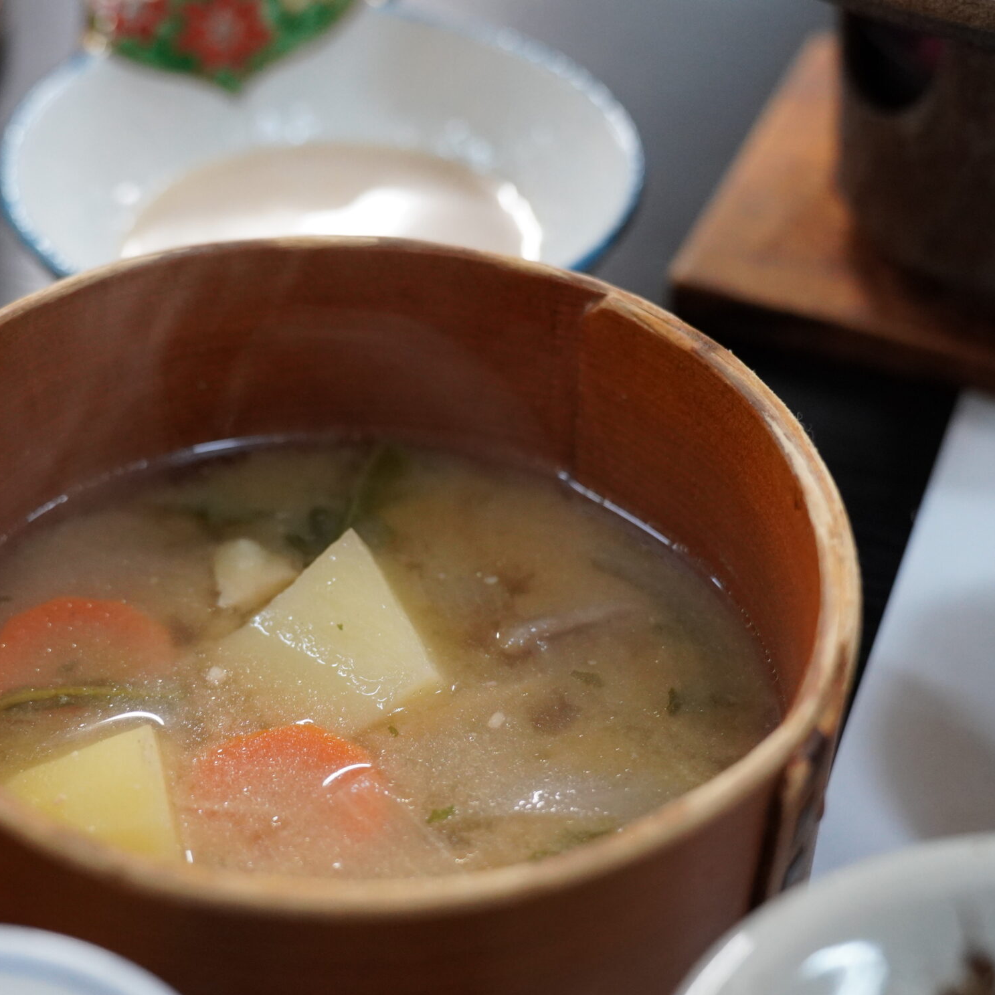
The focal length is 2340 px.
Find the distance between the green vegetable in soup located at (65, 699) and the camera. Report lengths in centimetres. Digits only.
28.0
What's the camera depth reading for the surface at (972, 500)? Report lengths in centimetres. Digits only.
35.3
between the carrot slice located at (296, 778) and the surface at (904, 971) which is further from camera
carrot slice located at (296, 778)
